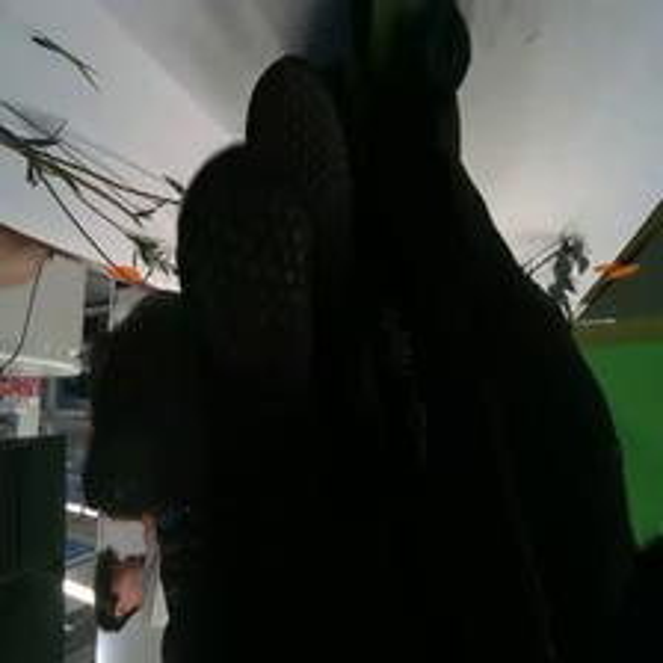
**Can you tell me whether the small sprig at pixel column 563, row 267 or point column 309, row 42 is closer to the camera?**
Point column 309, row 42

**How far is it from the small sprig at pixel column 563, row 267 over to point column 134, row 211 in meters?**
Roughly 0.244 metres

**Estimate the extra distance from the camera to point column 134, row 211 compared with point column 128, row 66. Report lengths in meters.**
Roughly 0.067 metres

